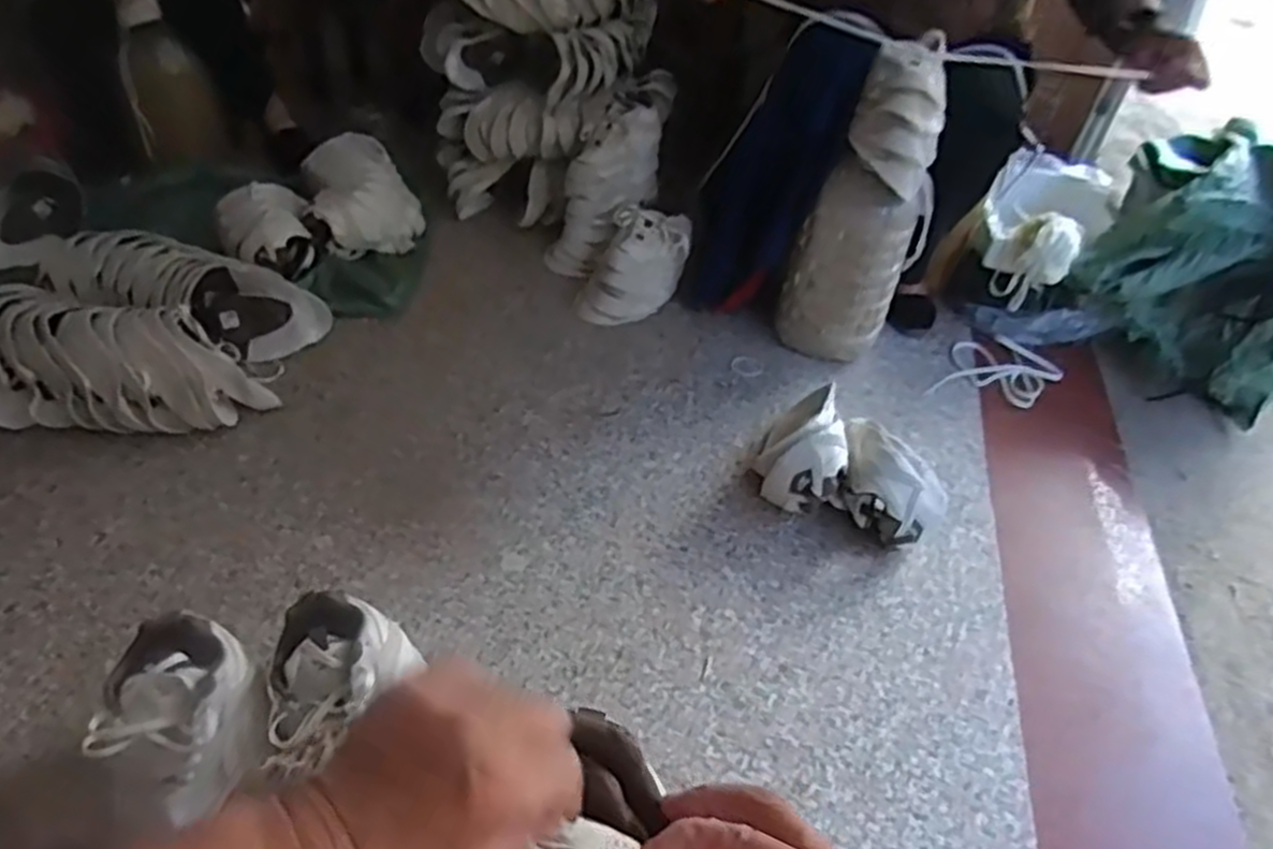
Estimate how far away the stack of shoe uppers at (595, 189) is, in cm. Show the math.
Edge pixels: (662, 118), (543, 260)
Actual span ≈ 35.6 cm
Apparent span = √((662 - 543)² + (260 - 118)²) = 185 px
Focal length ≈ 820 px
Depth = focal length × actual span / apparent span = 820 × 35.6 / 185 = 157.8 cm
